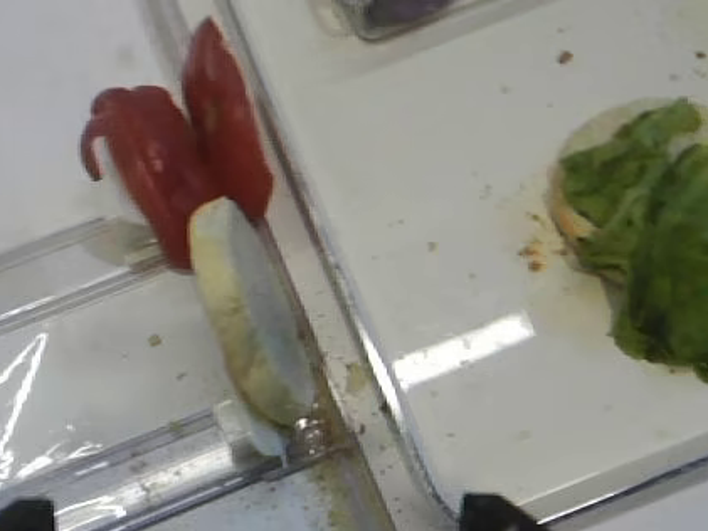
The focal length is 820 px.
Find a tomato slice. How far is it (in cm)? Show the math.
Position in the image: (214, 91)
Endpoints: (195, 34), (256, 219)
Apparent span = √((256 − 195)² + (219 − 34)²) = 195 px
Actual span ≈ 7.9 cm
Distance from the camera = focal length × actual span / apparent span = 820 × 7.9 / 195 = 33.2 cm
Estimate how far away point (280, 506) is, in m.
0.33
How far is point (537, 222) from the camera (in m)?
0.36
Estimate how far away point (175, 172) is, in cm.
31.7
